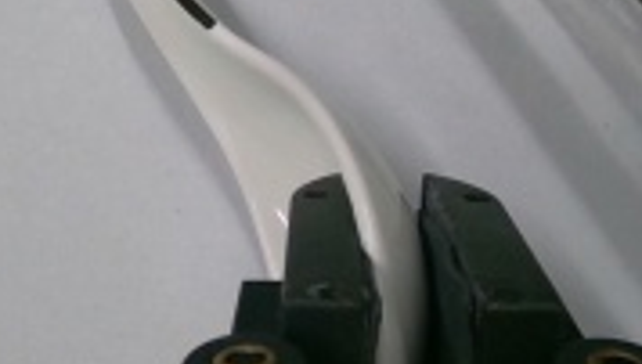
Q1. Work out how far the white spoon at pixel (268, 109) is from the camera's viewpoint. (Unit: inches) Return JSON.
A1. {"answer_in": 4.4}

Q2. Need the closer of pixel (301, 358) and pixel (19, 210) to the camera. Return JSON.
A2. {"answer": "pixel (301, 358)"}

Q3. Say the depth of pixel (135, 156). (Unit: inches) Return JSON.
A3. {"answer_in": 5.4}

Q4. What's the depth to pixel (337, 34), in inches? Return JSON.
A4. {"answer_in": 5.6}

